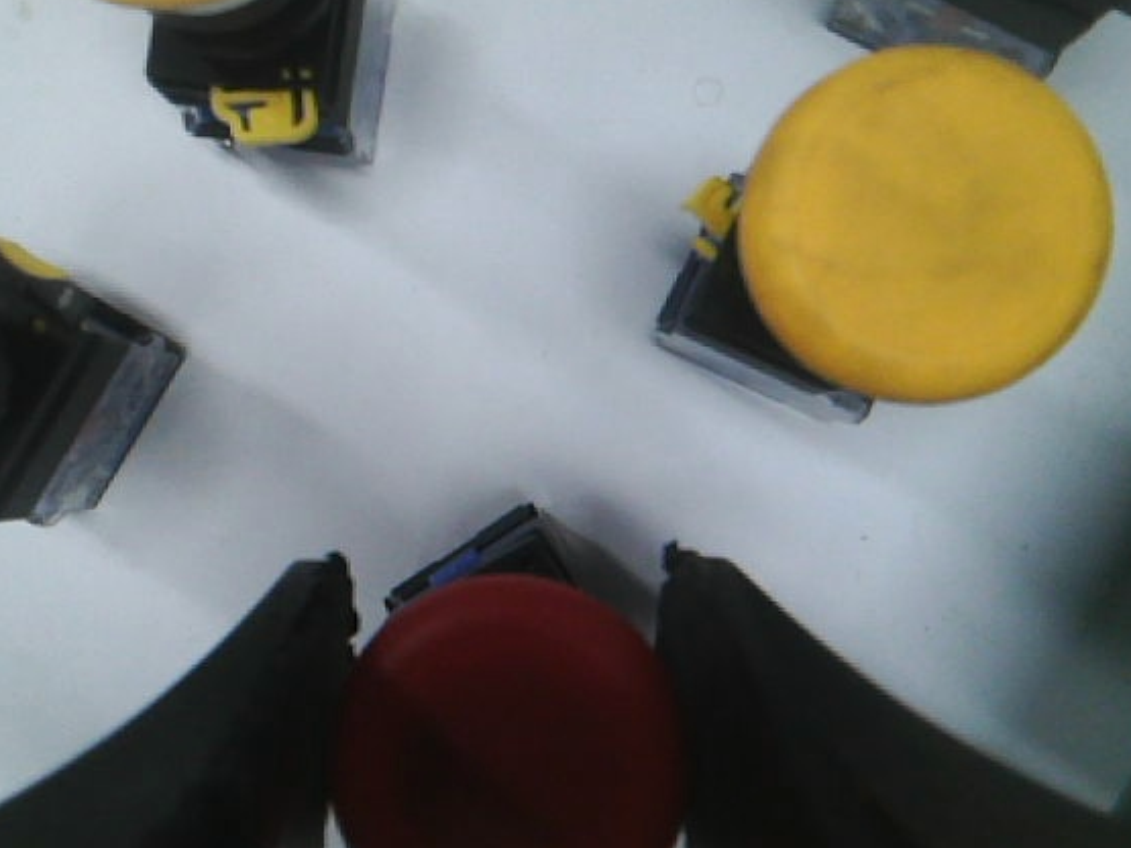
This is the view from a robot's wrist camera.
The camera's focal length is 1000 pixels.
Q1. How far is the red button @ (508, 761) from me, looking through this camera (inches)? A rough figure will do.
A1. 4 in.

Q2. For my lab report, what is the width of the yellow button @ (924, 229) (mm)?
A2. 38 mm.

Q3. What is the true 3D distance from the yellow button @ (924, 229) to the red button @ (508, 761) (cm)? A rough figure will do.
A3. 7 cm.

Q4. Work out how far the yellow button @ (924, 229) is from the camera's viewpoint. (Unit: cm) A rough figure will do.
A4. 11 cm.

